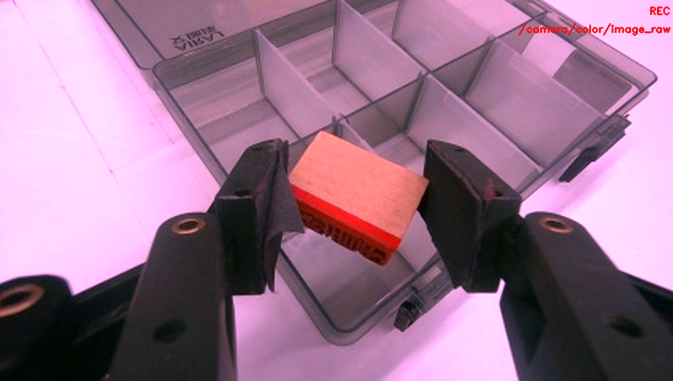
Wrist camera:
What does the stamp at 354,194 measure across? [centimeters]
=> 3.8 centimeters
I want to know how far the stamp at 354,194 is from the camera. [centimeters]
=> 9.8 centimeters
